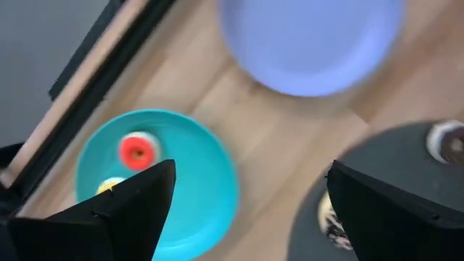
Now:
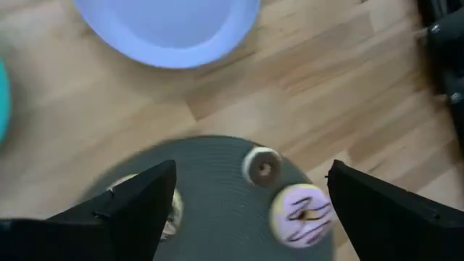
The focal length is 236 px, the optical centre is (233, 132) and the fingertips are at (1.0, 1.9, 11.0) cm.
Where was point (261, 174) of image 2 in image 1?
[454, 149]
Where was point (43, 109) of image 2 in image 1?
[249, 160]
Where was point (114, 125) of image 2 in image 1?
[301, 152]
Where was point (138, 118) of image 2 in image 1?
[317, 140]
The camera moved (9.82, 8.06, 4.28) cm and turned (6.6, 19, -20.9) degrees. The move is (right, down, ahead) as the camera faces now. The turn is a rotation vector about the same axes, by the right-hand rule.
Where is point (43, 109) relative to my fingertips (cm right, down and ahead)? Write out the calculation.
Same point in image 1: (249, 160)
Lens distortion: small
With the camera's turn undone = (249, 160) rotated by (-6.6, -19, 20.9) degrees = (153, 179)
Parallax in x = 153 - 43 = 110 px
Pixels from centre = 153 - 233 = -80 px
Depth = (focal length · move right - pixels from centre · move ahead) / parallax = (236 · 9.82 - (-80) · 4.28) / 110 = (2317.52 - (-342.4)) / 110 = 2659.92 / 110 = 24.2 cm
Right of the camera ≈ -19.8 cm
Down from the camera ≈ -2.4 cm
From the fingertips = (right, down, depth) - fingertips = (-19.8, -2.4, 24.2) - (1.0, 1.9, 11.0) = (-20.8, -4.3, 13.2) cm
Would the fingertips close on that exact spot? no
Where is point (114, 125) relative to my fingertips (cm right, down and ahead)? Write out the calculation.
Same point in image 1: (301, 152)
Lens distortion: small
With the camera's turn undone = (301, 152) rotated by (-6.6, -19, 20.9) degrees = (207, 187)
Parallax in x = 207 - 114 = 93 px
Pixels from centre = 207 - 233 = -26 px
Depth = (focal length · move right - pixels from centre · move ahead) / parallax = (236 · 9.82 - (-26) · 4.28) / 93 = (2317.52 - (-111.28)) / 93 = 2428.8 / 93 = 26.1 cm
Right of the camera = (x - centre x) · depth / focal length = (114 - 233) · 26.1 / 236 = -13.2 cm
Down from the camera = (y - centre y) · depth / focal length = (125 - 132) · 26.1 / 236 = -0.8 cm
From the fingertips = (right, down, depth) - fingertips = (-13.2, -0.8, 26.1) - (1.0, 1.9, 11.0) = (-14.2, -2.7, 15.1) cm
Would the fingertips close on that exact spot? no
